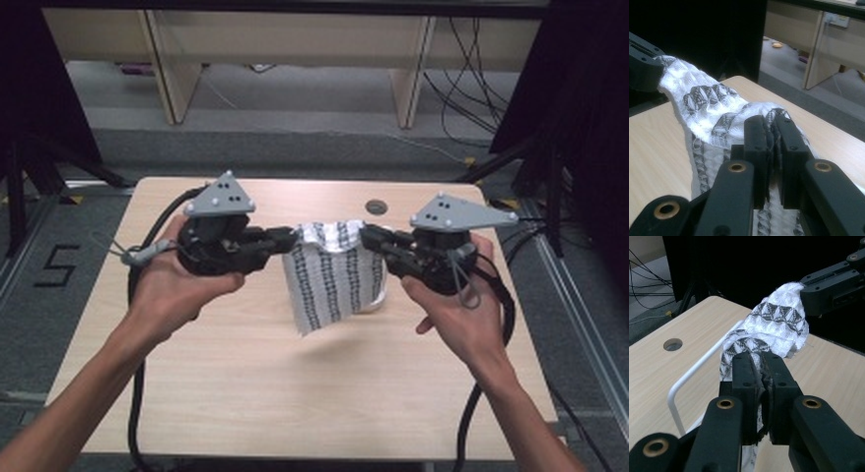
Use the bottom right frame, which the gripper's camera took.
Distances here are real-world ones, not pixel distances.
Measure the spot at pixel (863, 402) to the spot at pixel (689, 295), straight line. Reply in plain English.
The distance is about 133.0 cm.
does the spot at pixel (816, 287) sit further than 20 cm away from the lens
no
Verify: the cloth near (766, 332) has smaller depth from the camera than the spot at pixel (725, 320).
yes
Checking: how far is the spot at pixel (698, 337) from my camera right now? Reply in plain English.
Looks like 56.0 cm.
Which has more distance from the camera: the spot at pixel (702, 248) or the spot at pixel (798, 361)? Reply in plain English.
The spot at pixel (702, 248) is the farther one.
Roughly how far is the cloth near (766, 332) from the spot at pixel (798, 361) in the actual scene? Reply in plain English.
38.0 cm or so.
